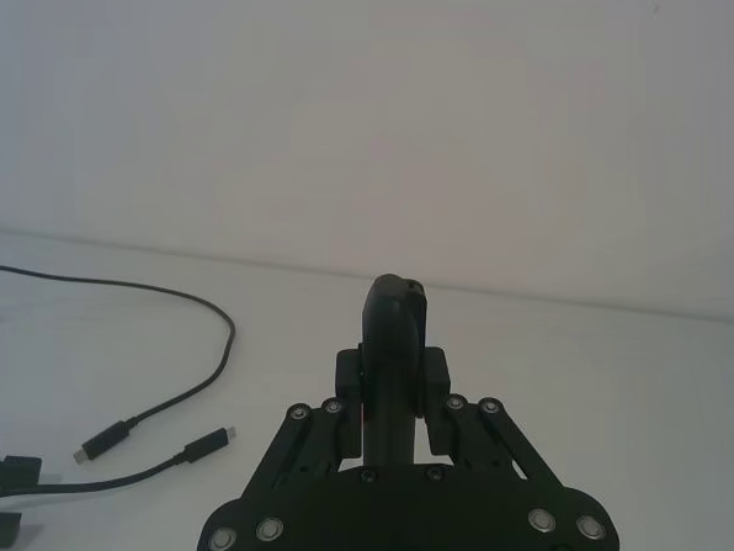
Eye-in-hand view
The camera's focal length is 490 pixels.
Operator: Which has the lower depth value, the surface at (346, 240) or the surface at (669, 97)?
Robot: The surface at (669, 97).
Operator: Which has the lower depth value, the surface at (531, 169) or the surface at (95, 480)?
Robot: The surface at (95, 480).
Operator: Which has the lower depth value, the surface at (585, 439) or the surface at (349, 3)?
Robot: The surface at (585, 439).
